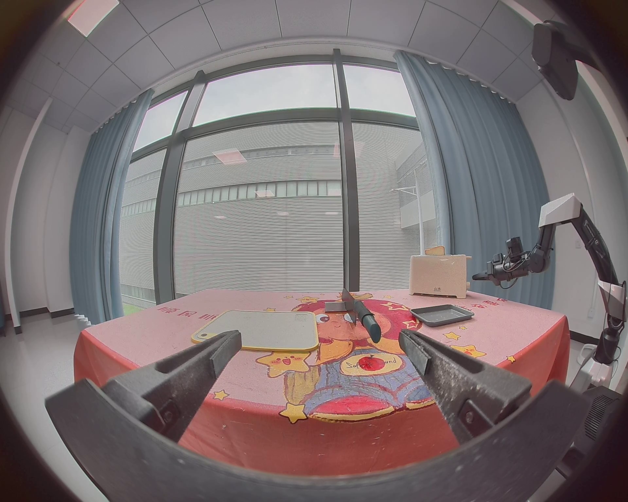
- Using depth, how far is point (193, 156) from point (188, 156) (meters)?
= 0.06
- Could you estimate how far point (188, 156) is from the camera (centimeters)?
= 118
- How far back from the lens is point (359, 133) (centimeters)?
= 112
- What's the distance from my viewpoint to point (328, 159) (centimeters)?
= 115
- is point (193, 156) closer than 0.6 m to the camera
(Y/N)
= N
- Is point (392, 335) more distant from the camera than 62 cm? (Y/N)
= N
